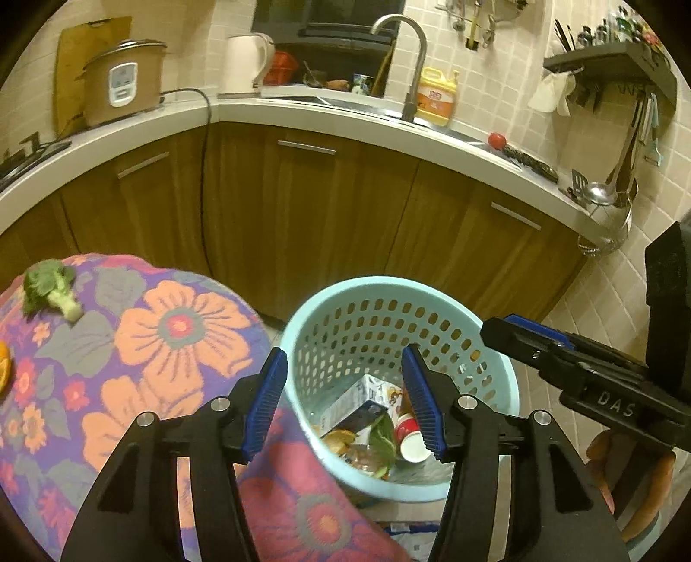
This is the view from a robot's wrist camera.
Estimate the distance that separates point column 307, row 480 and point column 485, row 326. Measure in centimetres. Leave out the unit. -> 13.6
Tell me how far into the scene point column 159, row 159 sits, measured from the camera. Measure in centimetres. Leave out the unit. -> 42.3
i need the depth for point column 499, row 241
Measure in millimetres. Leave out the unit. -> 547
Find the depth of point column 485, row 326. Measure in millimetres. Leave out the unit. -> 139
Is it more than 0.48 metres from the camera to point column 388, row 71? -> yes
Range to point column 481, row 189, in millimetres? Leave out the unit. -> 488
